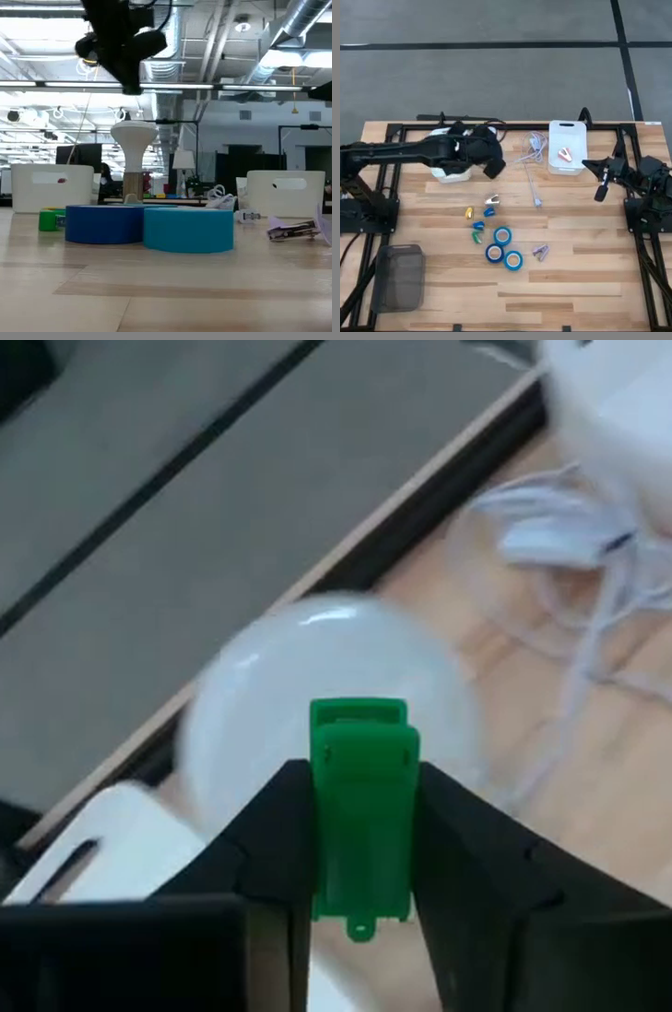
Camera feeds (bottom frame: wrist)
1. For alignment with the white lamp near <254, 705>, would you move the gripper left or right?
left
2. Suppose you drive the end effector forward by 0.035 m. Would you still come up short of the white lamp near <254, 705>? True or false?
true
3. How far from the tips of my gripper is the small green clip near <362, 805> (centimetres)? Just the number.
1.9
